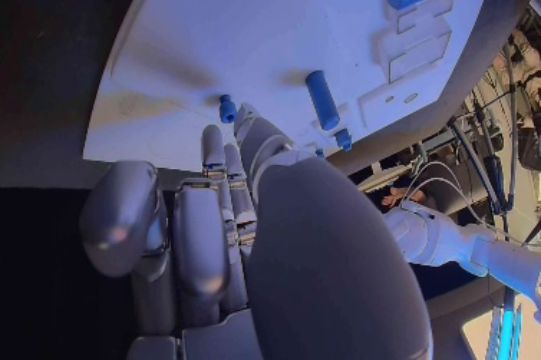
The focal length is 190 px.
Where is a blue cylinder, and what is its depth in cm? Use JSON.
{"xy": [320, 92], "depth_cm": 14.3}
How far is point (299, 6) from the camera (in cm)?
10.2
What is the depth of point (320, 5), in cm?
10.4
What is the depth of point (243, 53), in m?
0.12
